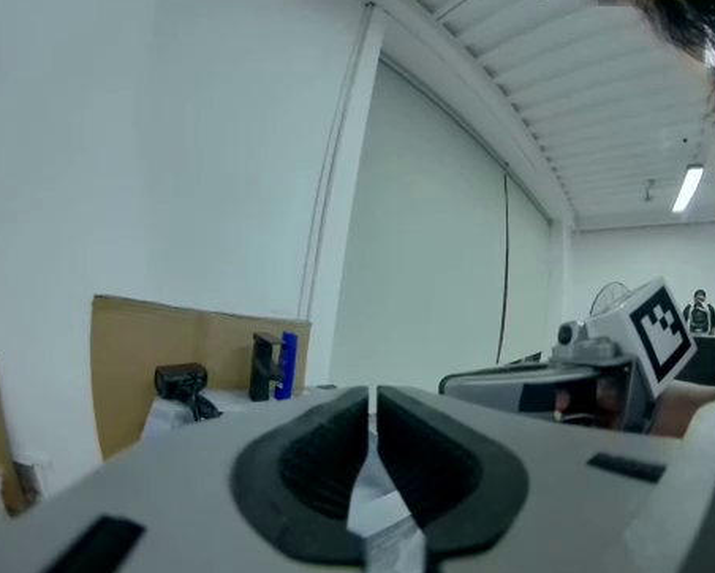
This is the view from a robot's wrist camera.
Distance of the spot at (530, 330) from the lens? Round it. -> 234 centimetres
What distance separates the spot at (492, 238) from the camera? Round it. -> 175 centimetres
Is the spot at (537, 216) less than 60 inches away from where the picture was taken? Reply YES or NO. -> NO
